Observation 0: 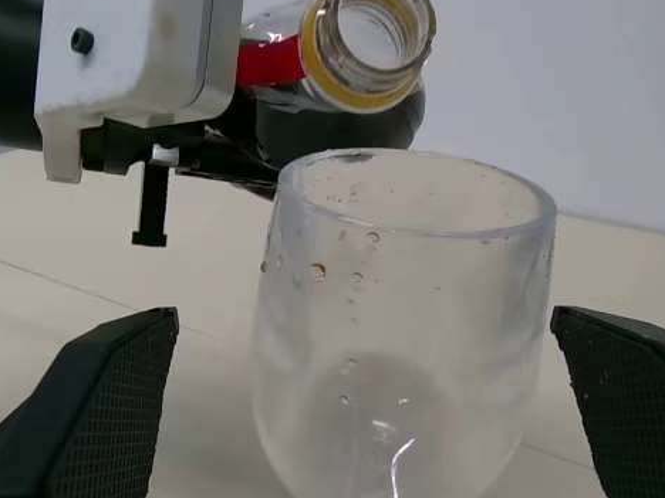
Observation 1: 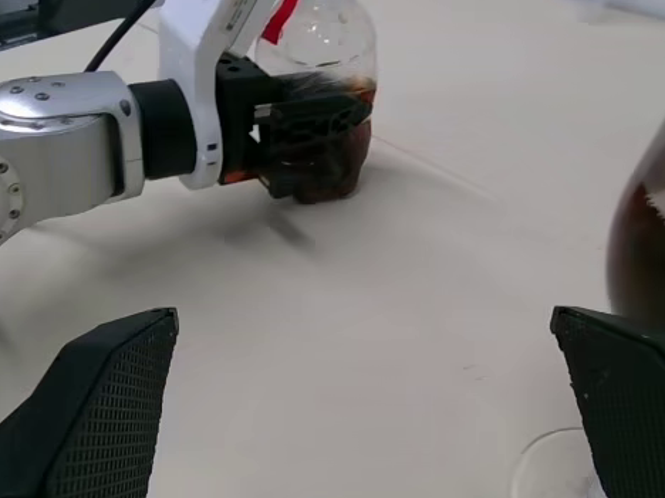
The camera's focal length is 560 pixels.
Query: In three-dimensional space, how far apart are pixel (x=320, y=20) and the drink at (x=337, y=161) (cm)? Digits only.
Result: 7.6
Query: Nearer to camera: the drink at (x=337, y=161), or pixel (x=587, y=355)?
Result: pixel (x=587, y=355)
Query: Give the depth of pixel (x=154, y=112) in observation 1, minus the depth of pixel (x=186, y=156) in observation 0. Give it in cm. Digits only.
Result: 8.7
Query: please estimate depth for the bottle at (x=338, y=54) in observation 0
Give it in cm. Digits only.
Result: 13.9
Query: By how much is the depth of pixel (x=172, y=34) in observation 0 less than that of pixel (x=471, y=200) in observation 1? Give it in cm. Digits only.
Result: 22.8
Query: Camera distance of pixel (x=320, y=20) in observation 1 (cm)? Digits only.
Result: 30.0
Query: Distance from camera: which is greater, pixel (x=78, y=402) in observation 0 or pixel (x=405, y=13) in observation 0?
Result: pixel (x=405, y=13) in observation 0
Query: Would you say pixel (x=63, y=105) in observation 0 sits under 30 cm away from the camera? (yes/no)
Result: yes
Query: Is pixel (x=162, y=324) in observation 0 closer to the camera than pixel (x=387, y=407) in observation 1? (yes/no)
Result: yes
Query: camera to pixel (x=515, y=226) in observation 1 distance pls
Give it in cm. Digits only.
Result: 32.6
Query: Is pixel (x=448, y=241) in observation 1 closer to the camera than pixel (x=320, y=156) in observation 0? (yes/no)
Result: no
